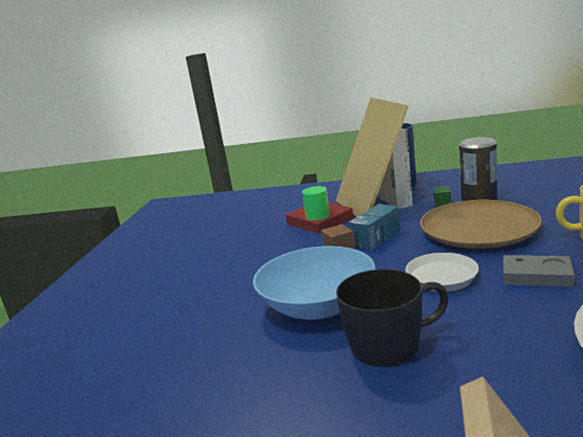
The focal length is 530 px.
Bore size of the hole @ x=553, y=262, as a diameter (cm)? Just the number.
3
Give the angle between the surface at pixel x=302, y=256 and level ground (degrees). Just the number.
66
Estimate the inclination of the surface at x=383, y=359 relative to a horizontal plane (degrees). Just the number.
78
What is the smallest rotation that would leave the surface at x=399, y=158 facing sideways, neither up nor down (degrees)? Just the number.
0
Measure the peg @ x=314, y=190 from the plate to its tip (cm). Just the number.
5
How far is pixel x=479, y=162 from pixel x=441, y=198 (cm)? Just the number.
10
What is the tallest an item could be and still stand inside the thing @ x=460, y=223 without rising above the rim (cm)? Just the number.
2
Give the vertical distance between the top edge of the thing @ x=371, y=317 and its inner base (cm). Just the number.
8
